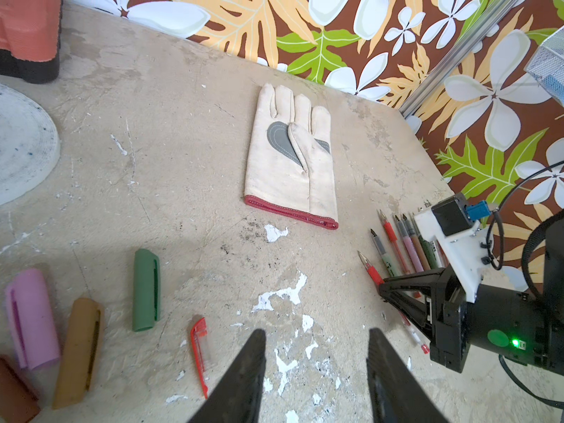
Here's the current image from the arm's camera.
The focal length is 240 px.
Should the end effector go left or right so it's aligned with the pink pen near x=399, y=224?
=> Right
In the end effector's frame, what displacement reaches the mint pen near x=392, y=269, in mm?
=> Right 110 mm, down 135 mm, forward 202 mm
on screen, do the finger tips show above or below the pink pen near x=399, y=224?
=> Below
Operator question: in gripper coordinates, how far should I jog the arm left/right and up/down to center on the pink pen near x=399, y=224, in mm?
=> Right 146 mm, down 116 mm
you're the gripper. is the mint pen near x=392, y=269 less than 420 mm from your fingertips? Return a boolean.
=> True
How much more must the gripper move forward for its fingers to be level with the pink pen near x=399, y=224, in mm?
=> 291 mm
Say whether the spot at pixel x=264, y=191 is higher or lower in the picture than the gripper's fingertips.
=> Higher
